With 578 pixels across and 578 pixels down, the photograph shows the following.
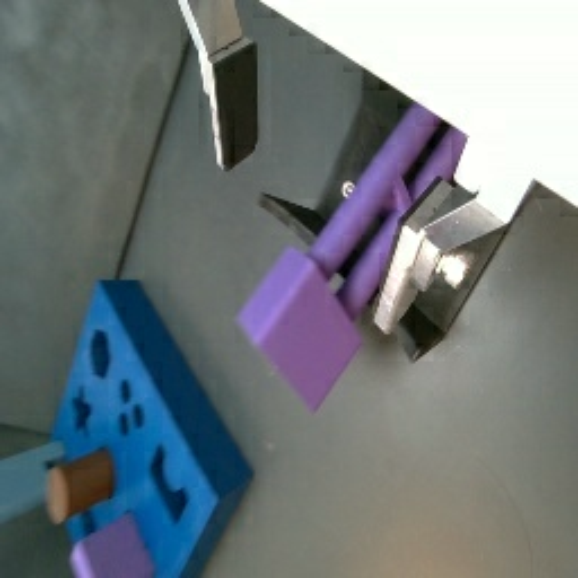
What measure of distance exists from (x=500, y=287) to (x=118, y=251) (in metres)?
0.403

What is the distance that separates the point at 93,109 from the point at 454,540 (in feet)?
1.447

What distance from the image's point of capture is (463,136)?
7.97 inches

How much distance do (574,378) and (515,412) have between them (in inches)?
1.32

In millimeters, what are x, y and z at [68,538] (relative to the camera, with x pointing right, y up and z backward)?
(-275, -239, -451)

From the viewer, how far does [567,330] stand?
0.660 ft

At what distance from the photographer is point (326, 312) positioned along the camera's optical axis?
178 mm

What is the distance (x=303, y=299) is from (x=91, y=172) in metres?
0.337

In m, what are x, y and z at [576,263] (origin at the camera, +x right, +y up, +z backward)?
(0.167, 0.012, -0.199)

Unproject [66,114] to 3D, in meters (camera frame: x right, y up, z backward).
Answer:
(-0.230, 0.142, -0.372)

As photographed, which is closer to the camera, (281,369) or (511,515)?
(281,369)

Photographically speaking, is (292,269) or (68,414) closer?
(292,269)

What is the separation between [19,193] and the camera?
39.3 centimetres

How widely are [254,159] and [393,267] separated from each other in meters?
0.235

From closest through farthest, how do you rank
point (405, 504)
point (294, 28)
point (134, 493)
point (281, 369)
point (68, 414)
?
point (281, 369)
point (405, 504)
point (294, 28)
point (134, 493)
point (68, 414)

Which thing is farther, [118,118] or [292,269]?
[118,118]

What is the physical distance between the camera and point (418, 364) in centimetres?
24.8

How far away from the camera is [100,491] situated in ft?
1.180

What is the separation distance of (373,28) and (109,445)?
40.4 centimetres

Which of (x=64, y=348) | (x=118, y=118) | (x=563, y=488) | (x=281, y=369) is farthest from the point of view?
(x=64, y=348)

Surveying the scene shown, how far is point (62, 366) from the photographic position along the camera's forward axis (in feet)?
1.574

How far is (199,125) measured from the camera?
36.7 centimetres

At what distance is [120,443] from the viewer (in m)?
0.367
